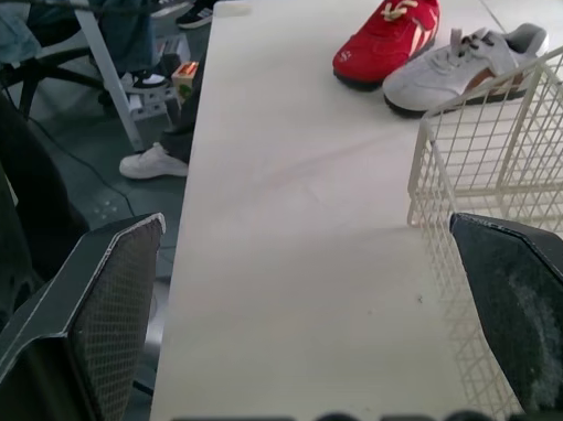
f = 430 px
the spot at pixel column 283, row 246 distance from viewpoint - 36 cm.
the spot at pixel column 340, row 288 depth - 33 cm.
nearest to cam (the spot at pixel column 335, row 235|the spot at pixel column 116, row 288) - The spot at pixel column 116, row 288.
